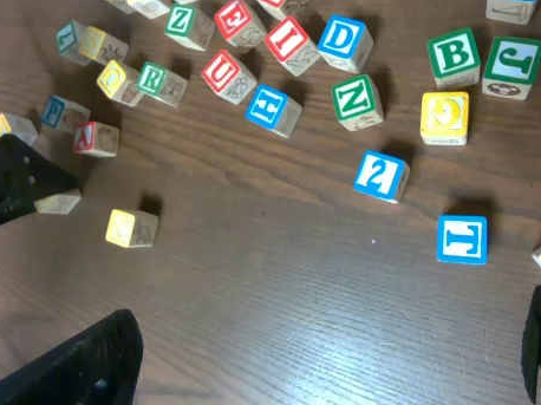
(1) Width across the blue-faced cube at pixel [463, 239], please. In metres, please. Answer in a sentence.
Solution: It's about 0.031 metres across.
